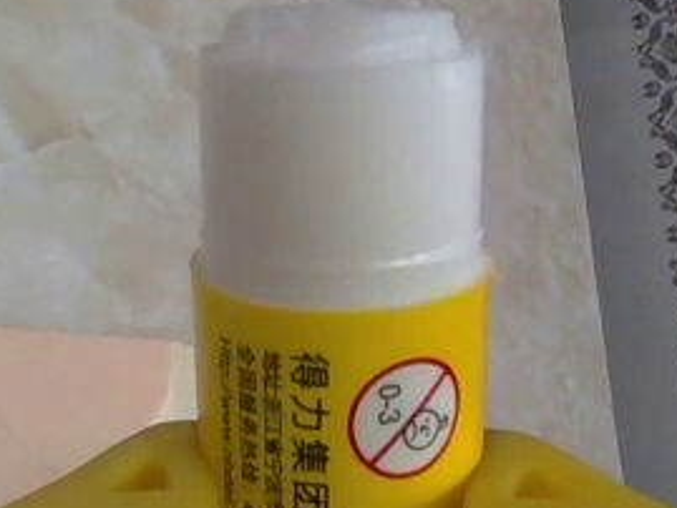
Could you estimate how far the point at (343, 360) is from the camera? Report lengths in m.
0.075 m.
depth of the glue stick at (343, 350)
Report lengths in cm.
Around 7.4 cm.
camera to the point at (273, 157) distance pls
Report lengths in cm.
I'd say 7.2 cm.
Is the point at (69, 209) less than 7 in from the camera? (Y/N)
N
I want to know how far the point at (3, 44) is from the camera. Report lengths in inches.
Maybe 13.8 in.
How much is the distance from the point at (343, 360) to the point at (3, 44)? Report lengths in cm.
They're about 31.2 cm apart.
